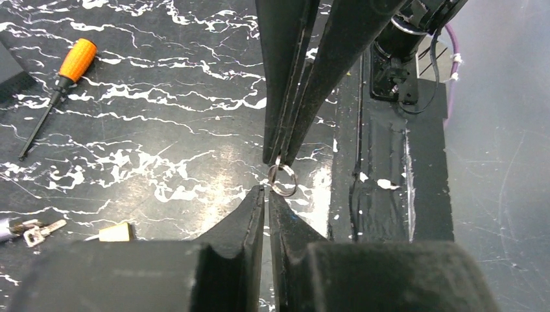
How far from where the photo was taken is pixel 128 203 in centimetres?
33.6

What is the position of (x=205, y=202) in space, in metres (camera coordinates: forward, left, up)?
(0.342, 0.078, -0.053)

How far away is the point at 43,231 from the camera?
1.037ft

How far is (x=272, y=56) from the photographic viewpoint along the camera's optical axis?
0.277 ft

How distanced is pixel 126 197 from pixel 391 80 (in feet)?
1.314

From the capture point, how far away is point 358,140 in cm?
38.9

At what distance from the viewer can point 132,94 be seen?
0.394m

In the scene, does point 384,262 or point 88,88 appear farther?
point 88,88

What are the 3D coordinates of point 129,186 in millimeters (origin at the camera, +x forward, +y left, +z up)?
(344, 173, -34)

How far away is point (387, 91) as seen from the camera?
413 millimetres

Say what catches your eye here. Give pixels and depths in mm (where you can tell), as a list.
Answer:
- orange-handled screwdriver (77,60): 385 mm
- key (283,180)

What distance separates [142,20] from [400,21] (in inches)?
15.42

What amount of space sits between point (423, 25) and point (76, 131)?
0.471m

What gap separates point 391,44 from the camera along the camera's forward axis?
0.411 metres

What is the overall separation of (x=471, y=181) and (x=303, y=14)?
40.1 centimetres

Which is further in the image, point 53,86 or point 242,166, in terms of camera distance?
point 53,86

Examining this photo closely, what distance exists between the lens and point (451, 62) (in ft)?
1.464
